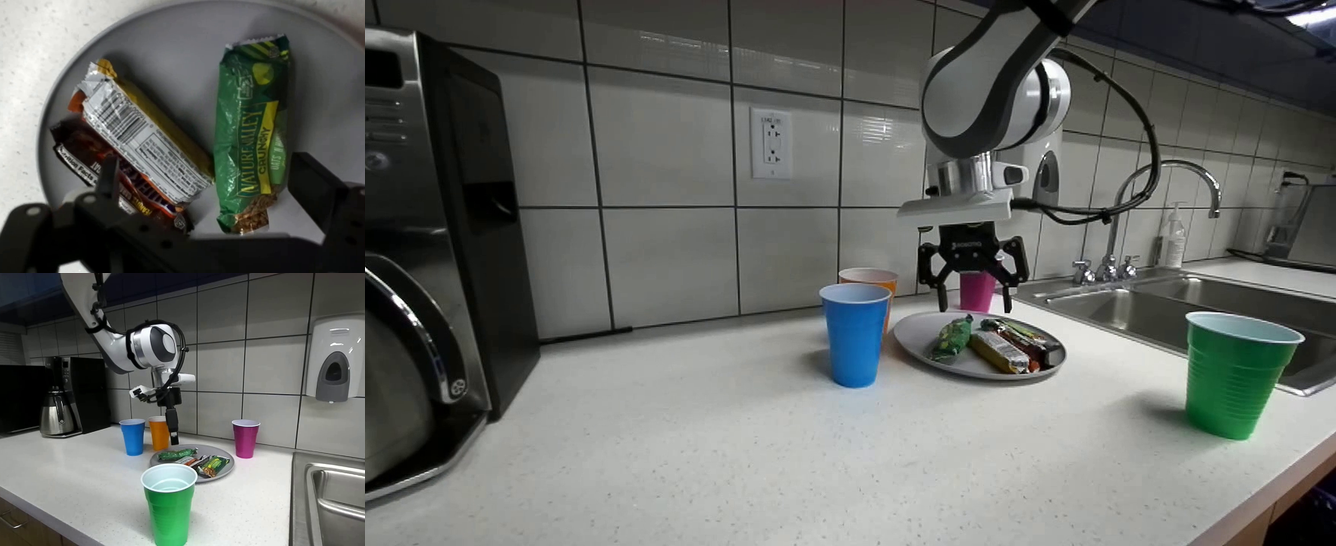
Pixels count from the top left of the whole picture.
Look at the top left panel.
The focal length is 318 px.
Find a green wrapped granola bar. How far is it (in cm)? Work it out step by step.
Position in the image: (248, 130)
Opposite edges: (214, 132), (285, 135)
Apparent span = sqrt((285 - 214)^2 + (135 - 132)^2) = 71 px
Real span ≈ 4.1 cm
Distance = focal length * real span / apparent span = 318 * 4.1 / 71 = 18.4 cm
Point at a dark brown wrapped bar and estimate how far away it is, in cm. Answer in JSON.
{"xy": [81, 141], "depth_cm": 22.2}
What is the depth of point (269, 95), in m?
0.178
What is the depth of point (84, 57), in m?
0.217
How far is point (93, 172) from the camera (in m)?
0.223
